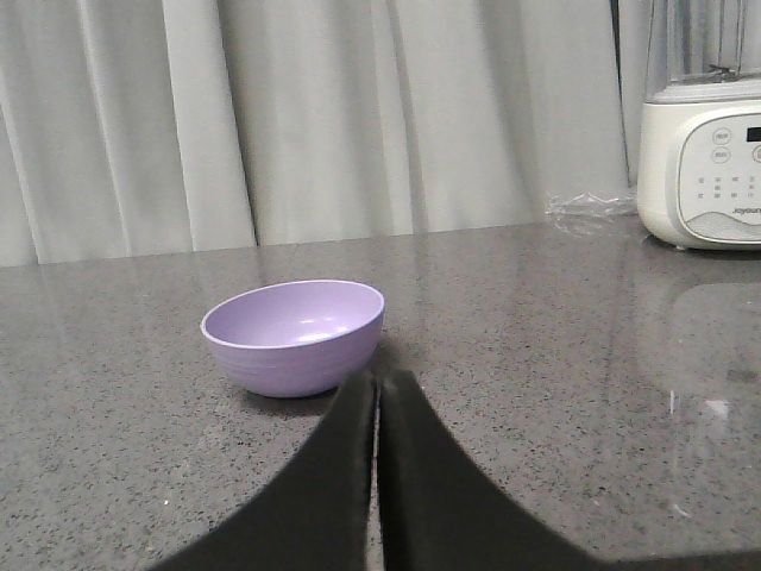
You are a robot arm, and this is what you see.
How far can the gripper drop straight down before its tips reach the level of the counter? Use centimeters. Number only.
14.2

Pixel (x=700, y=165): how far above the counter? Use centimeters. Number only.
10.4

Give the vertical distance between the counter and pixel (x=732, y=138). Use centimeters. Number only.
13.0

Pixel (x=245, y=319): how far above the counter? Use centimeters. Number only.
4.1

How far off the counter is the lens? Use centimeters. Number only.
20.5

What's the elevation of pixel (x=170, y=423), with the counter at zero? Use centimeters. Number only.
0.0

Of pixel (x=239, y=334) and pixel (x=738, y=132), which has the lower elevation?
pixel (x=239, y=334)

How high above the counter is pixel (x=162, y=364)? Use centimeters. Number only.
0.0

